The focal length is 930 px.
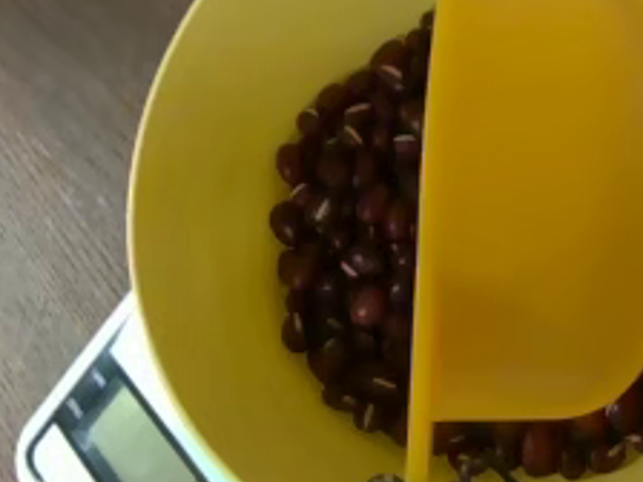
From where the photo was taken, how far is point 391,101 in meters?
0.18

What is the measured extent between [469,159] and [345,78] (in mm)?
93

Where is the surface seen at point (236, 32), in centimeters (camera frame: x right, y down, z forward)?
(-1.5, -3.8, 17.1)

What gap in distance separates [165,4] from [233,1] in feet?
0.38

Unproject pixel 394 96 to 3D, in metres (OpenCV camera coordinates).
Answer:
(0.015, -0.029, 0.185)

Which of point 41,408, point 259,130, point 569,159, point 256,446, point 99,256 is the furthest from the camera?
point 99,256

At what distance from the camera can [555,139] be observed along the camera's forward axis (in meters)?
0.10

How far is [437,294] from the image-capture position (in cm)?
10.3

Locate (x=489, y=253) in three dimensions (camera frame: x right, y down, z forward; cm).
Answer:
(1.9, 0.1, 10.3)

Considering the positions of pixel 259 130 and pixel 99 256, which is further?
pixel 99 256

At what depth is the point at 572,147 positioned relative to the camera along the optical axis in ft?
0.34

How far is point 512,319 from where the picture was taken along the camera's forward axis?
0.10 metres

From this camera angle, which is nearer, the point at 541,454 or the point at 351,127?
the point at 541,454

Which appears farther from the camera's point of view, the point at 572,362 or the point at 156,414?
the point at 156,414

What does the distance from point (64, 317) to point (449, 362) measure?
0.19m

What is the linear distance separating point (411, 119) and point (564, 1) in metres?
0.07

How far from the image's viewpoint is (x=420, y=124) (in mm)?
182

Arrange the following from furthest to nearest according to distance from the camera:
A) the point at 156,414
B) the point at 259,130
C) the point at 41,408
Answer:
1. the point at 41,408
2. the point at 156,414
3. the point at 259,130

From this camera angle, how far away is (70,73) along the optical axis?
28.8cm

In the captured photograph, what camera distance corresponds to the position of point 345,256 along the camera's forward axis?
0.18m

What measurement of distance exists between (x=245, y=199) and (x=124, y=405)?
0.08 m

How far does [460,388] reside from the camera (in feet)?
0.35

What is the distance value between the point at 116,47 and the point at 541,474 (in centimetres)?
18.4
